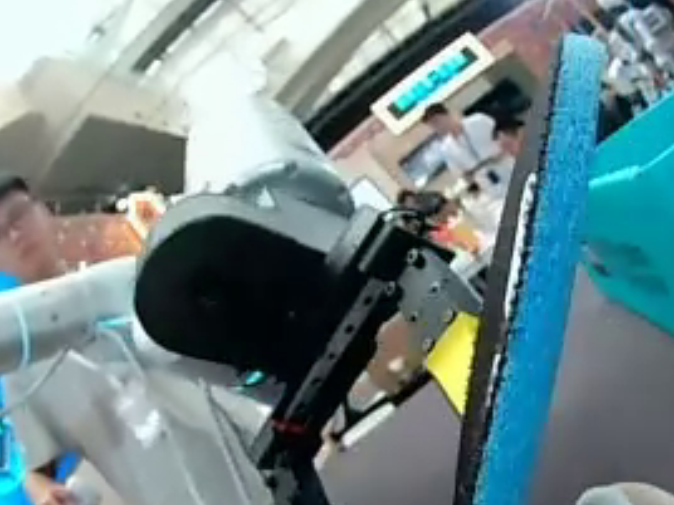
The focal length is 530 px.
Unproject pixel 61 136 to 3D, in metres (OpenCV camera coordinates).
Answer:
(-3.092, -1.479, 5.353)

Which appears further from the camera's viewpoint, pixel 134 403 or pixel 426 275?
pixel 134 403

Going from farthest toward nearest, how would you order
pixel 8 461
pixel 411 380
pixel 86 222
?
pixel 86 222 → pixel 411 380 → pixel 8 461

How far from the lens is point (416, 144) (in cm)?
718.2

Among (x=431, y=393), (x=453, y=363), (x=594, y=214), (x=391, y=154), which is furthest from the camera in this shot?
(x=391, y=154)

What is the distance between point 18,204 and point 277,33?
616.0 centimetres

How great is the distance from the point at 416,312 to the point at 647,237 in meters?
0.179

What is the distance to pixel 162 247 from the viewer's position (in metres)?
0.204

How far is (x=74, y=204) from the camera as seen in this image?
5.719m

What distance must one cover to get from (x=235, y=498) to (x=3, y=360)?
1.805 feet

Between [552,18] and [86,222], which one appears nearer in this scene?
[86,222]

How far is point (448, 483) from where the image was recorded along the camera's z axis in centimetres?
44.2

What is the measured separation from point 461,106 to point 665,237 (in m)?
7.125

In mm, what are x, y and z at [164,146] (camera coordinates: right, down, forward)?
(-2246, -1467, 6640)

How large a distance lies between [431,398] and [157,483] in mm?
575

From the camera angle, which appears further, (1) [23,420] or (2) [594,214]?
(1) [23,420]

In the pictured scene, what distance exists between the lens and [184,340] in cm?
22.0

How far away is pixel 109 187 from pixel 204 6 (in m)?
2.454

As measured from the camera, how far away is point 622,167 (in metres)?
0.549

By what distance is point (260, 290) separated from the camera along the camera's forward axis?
22.2 cm

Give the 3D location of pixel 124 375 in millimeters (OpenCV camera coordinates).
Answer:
(-426, 218, 972)

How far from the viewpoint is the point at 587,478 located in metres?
0.284

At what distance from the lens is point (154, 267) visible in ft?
0.677
